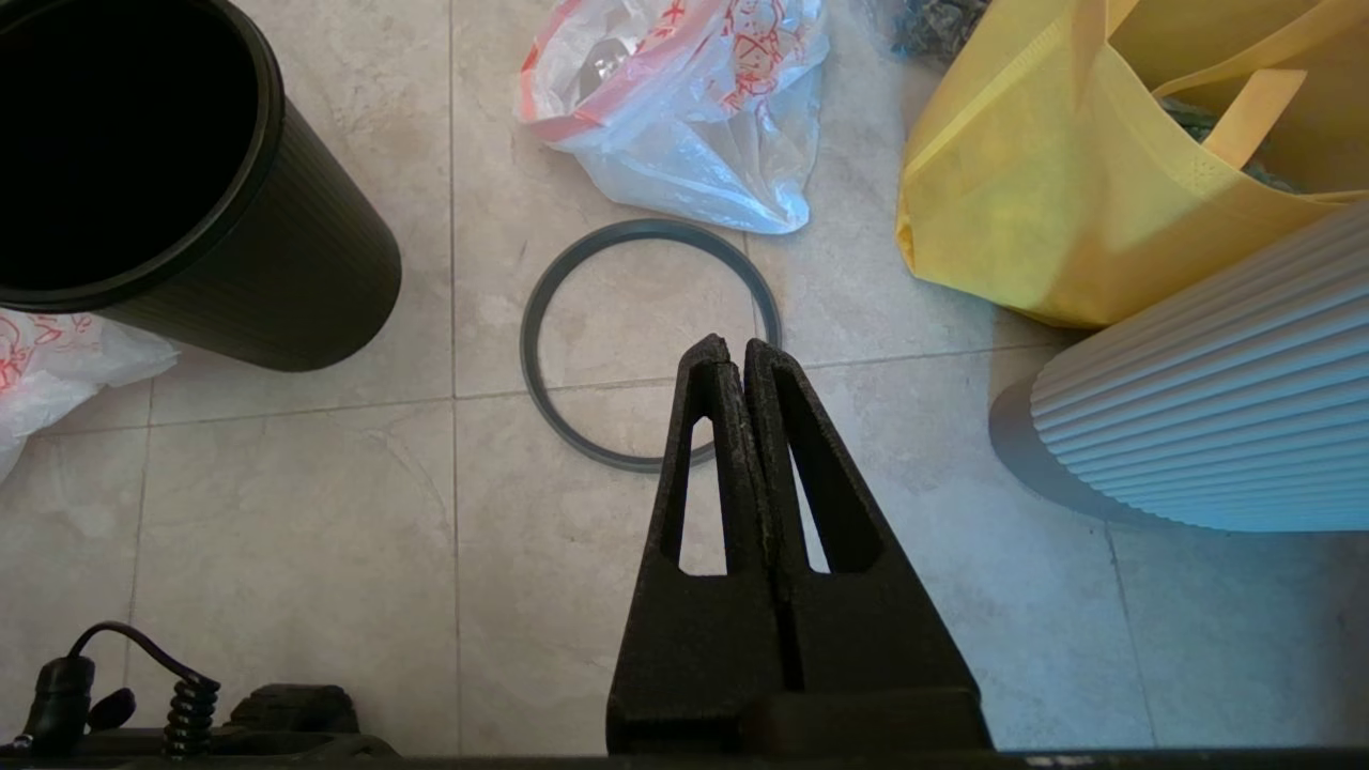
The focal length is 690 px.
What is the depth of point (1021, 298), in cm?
58.8
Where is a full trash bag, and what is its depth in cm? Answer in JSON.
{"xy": [685, 95], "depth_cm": 57.6}
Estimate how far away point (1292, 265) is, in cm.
31.5
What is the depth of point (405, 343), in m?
0.691
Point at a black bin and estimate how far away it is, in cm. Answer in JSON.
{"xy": [160, 182], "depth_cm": 61.2}
